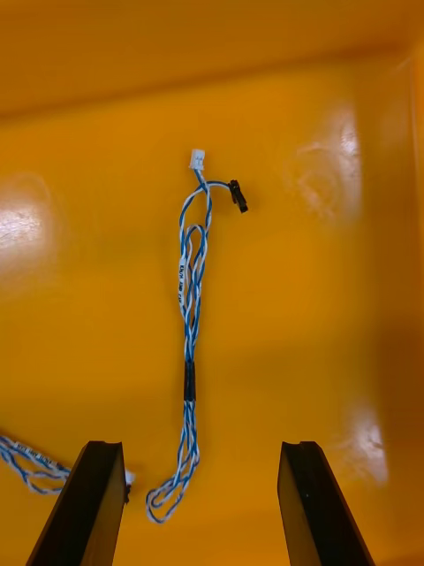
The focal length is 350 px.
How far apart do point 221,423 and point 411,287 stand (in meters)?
0.115

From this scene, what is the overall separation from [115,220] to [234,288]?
63 millimetres

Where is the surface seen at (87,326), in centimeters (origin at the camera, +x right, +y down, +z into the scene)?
(-5.6, 2.1, 16.5)

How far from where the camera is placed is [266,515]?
0.613ft

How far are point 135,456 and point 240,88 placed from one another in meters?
0.182

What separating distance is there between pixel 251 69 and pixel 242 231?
2.67 inches

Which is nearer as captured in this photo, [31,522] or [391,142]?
[391,142]

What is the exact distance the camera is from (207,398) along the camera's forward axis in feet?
0.569

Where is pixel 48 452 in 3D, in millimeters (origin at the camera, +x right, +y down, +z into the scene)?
(-79, 86, 176)

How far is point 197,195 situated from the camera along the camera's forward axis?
0.156m

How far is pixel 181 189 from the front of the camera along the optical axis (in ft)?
0.511

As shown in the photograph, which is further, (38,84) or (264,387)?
(264,387)

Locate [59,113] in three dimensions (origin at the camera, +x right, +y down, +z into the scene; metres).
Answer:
(-0.062, -0.073, 0.148)

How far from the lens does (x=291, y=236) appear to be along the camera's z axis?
0.528 ft

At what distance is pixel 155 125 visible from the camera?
15.1 cm

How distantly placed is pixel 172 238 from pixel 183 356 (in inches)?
2.25

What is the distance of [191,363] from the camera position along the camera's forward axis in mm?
167

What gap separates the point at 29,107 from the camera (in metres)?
0.145

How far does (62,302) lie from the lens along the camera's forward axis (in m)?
0.163

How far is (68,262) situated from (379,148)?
150 millimetres
